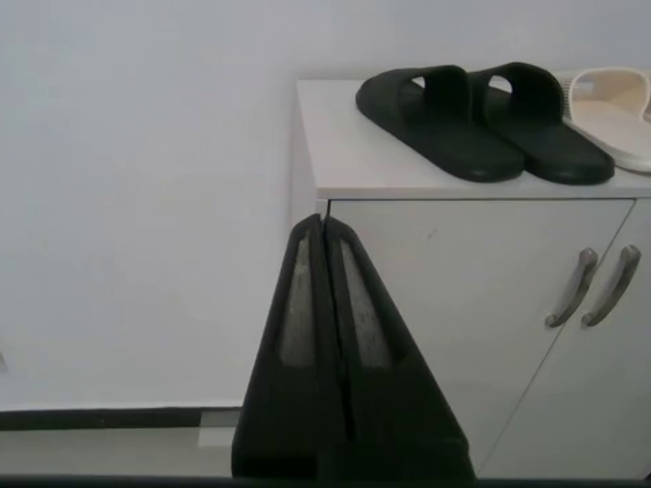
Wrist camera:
> Which is at less depth: the spot at (522, 240) or the spot at (11, 275)?
1) the spot at (11, 275)
2) the spot at (522, 240)
2)
> Which is at less depth: the spot at (488, 439) or the spot at (520, 247)?
1) the spot at (488, 439)
2) the spot at (520, 247)
2)
> Which is at less depth: the spot at (575, 309) or the spot at (252, 84)?
1) the spot at (252, 84)
2) the spot at (575, 309)
2)
> Between the spot at (488, 439) and the spot at (522, 240), what's the distance?
1) 19 centimetres
2) 44 centimetres
3) 29 centimetres
4) 67 centimetres
3)
> Judging from the image, how far is the spot at (520, 247) from the spot at (11, 275)?
1) 35 centimetres
2) 62 centimetres
2)
